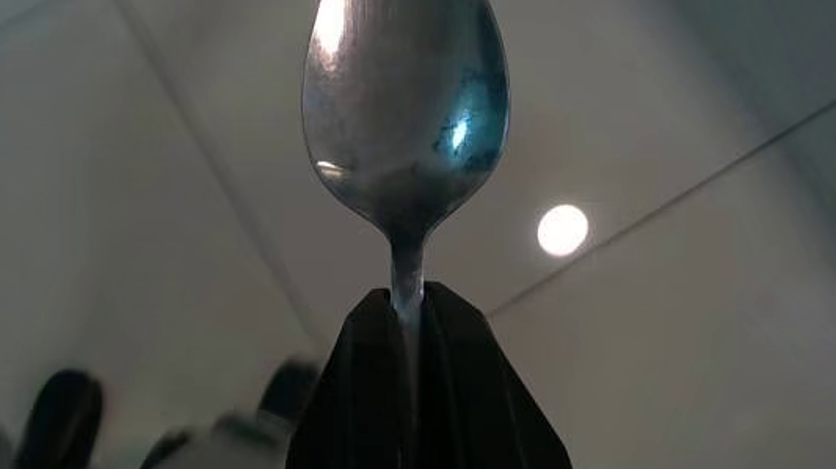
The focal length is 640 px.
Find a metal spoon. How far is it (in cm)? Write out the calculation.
Pixel: (407, 79)
Edges: (303, 129), (507, 129)
Size in the image = 507 - 303 = 204 px
Physical size ≈ 4.0 cm
Distance = focal length * physical size / size in the image = 640 * 4.0 / 204 = 12.5 cm
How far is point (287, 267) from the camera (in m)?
0.73
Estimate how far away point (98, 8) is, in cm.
78.3
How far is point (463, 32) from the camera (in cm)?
11.8
